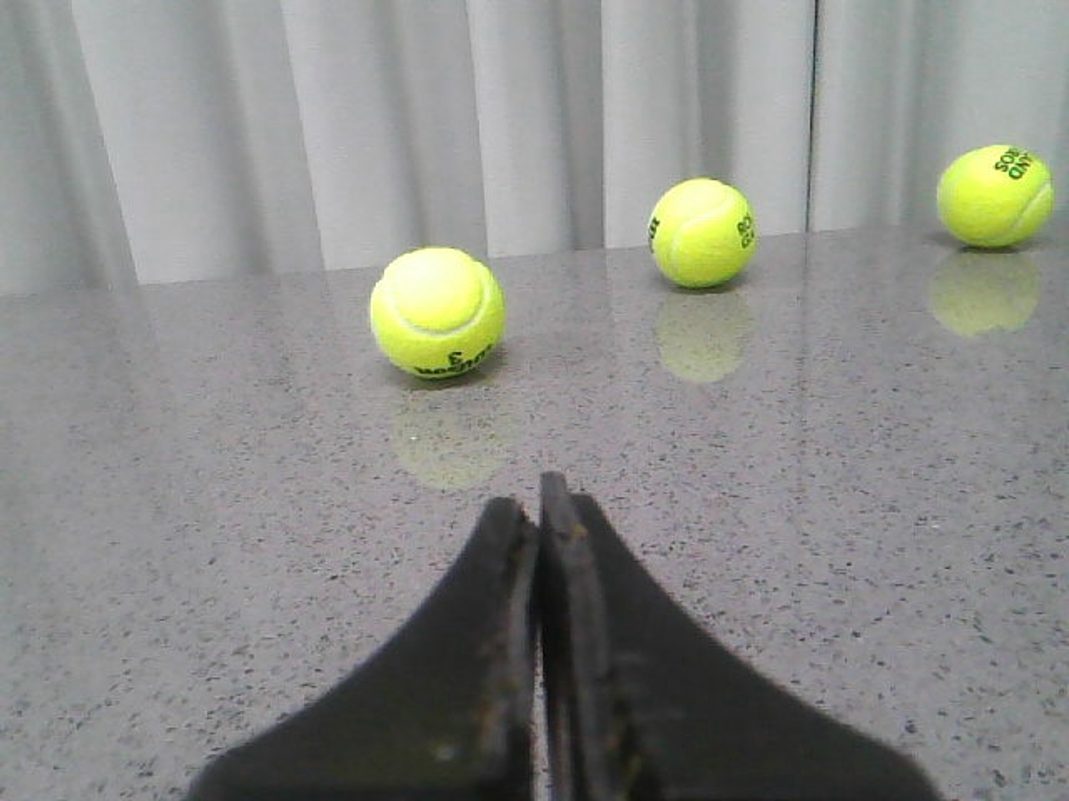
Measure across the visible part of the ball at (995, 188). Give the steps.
True size ~ 6.4 cm
Opposite edges: (995, 146), (995, 246)
Apparent size = 246 - 146 = 100 px
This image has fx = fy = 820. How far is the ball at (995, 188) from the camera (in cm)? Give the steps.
Distance from the camera = focal length * true size / apparent size = 820 * 6.4 / 100 = 52.5 cm
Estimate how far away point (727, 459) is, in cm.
32.1
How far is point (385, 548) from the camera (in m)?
0.286
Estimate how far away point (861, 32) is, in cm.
59.7
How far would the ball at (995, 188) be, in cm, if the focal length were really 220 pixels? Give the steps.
Distance from the camera = focal length * true size / apparent size = 220 * 6.4 / 100 = 14.1 cm
